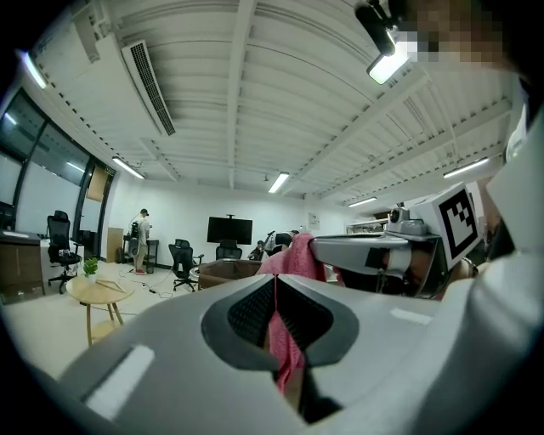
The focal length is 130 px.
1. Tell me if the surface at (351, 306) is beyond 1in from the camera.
Yes.
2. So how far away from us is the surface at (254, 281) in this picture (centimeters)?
8.9cm or so.
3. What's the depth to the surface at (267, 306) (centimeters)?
9.1cm or so.
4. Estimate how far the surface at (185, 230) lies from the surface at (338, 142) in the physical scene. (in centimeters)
roughly 440.4cm
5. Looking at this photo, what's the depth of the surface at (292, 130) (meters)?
The depth is 2.093m.
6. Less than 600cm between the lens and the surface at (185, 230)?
Yes.
